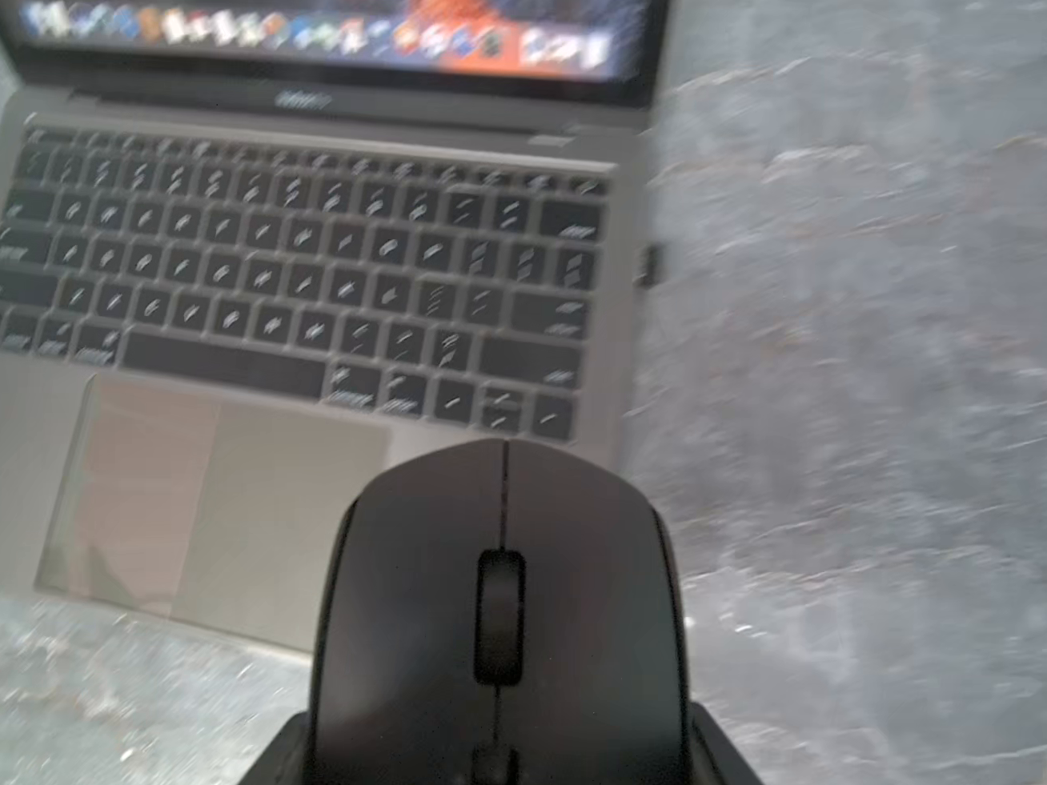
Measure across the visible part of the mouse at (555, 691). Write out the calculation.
Actual span ≈ 5.5 cm
Endpoints: (311, 691), (687, 691)
Span in the image = 687 - 311 = 376 px
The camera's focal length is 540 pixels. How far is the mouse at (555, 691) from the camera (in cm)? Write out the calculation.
Distance from the camera = focal length · actual span / span in the image = 540 · 5.5 / 376 = 7.9 cm
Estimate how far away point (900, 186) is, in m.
0.212
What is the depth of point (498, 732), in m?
0.077
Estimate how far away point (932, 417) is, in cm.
19.7
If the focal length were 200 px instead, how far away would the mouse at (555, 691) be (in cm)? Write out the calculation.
Distance from the camera = focal length · actual span / span in the image = 200 · 5.5 / 376 = 2.9 cm
